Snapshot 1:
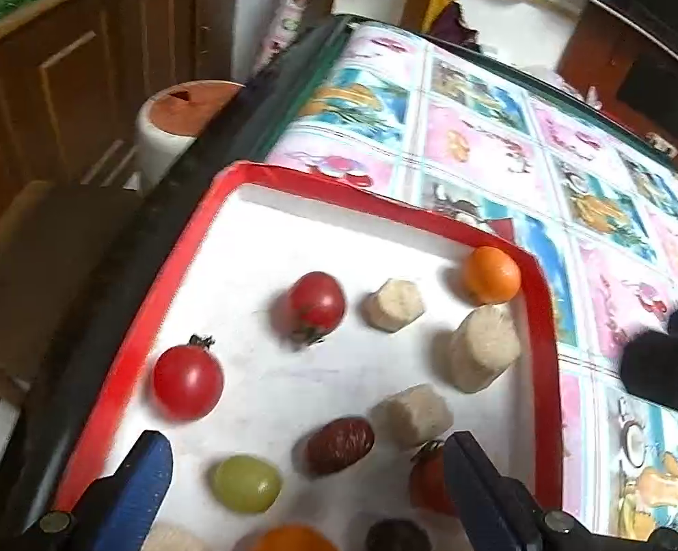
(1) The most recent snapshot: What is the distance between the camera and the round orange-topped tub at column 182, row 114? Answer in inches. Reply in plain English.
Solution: It's roughly 27.6 inches from the lens.
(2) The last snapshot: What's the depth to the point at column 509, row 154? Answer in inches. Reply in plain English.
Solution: Its depth is about 15.2 inches.
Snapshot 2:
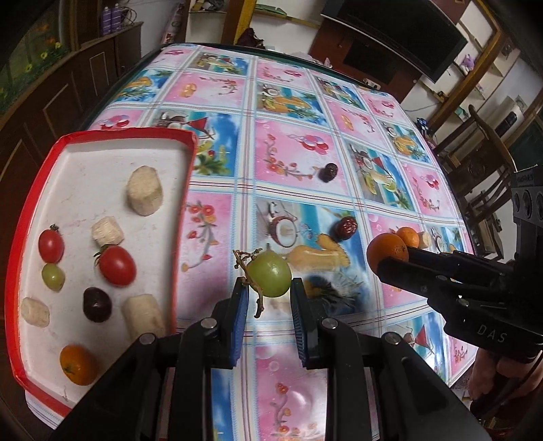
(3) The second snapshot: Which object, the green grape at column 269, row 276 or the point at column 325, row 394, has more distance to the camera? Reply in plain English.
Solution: The point at column 325, row 394 sits farther back.
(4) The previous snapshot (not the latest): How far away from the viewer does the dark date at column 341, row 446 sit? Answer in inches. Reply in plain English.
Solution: The dark date at column 341, row 446 sits about 6.3 inches away.
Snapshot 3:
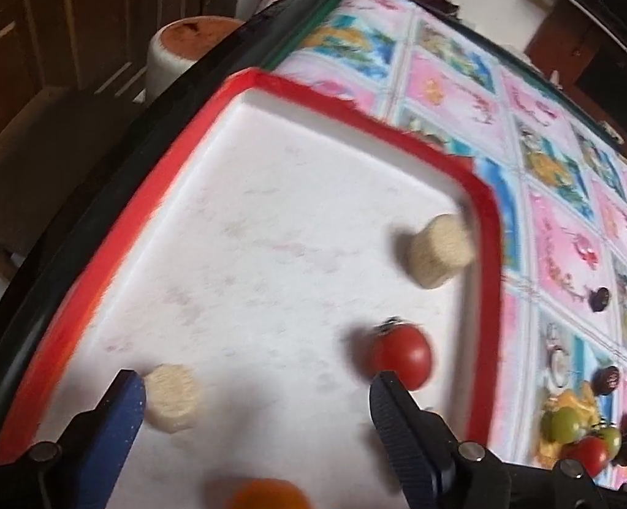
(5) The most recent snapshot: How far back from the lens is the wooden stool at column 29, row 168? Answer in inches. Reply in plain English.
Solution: I'd say 18.6 inches.
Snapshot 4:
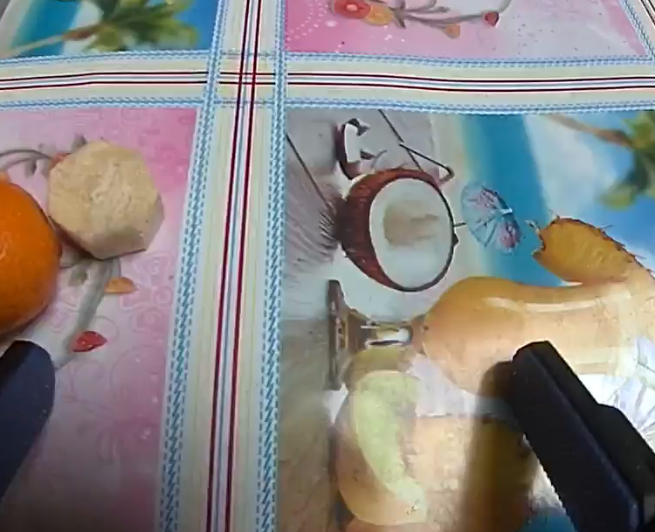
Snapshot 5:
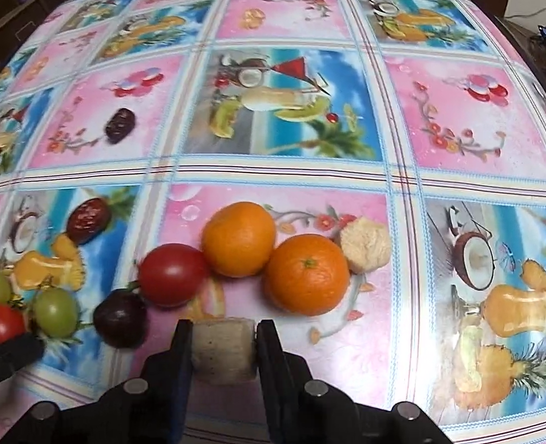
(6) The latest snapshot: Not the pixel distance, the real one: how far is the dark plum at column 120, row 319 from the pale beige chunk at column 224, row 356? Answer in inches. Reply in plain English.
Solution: Close to 2.1 inches.
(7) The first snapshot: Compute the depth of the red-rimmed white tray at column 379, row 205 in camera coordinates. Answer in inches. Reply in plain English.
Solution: Depth: 9.7 inches.
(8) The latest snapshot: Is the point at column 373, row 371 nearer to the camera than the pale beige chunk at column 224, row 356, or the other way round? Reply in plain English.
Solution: The pale beige chunk at column 224, row 356 is nearer the lens.
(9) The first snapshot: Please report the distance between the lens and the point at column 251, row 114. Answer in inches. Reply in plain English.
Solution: Looks like 13.0 inches.
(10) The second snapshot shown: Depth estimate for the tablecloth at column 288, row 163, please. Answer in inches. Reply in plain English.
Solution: Roughly 9.8 inches.
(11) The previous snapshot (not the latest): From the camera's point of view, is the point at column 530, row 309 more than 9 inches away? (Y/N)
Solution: N
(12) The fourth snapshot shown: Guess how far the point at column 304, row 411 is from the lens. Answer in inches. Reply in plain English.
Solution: I'd say 4.3 inches.
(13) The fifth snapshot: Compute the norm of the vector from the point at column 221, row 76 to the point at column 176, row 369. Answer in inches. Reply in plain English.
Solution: Straight line: 8.3 inches.
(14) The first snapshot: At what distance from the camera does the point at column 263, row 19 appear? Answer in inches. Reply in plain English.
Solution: About 56.6 inches from the camera.
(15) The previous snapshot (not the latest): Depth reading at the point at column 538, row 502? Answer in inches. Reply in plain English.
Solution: 4.0 inches.
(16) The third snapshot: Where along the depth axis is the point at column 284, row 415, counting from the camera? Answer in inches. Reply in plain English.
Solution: Depth: 6.3 inches.
